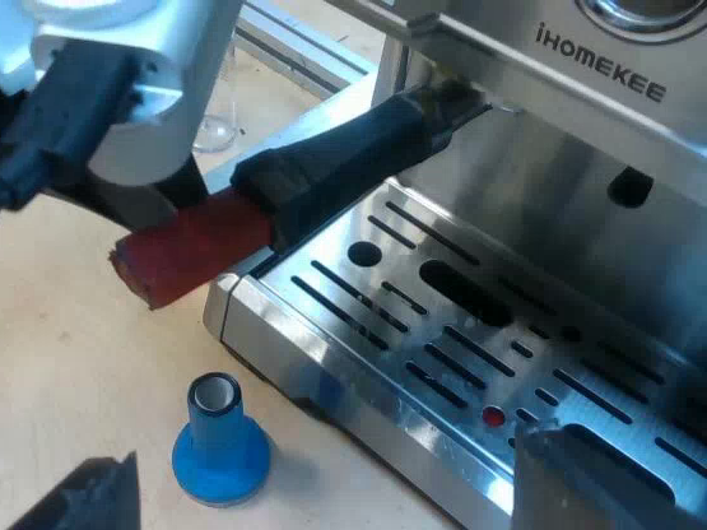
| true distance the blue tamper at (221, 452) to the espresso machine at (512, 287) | 0.177 meters |
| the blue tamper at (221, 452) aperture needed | 0.047 meters |
